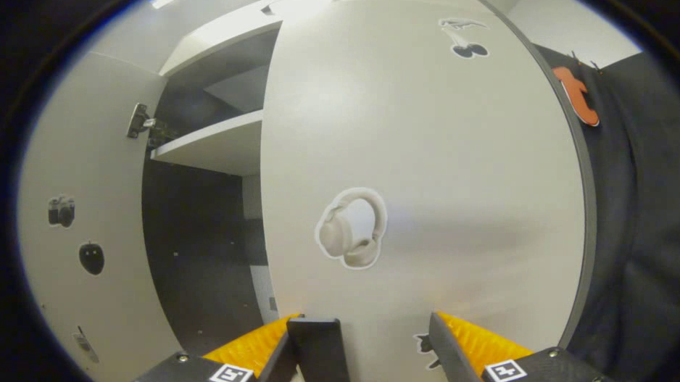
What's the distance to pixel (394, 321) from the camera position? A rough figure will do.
12 cm.
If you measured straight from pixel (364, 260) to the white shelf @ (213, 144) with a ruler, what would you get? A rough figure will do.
26 cm.
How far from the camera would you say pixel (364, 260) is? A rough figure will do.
13 cm.
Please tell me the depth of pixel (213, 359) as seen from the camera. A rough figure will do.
7 cm.
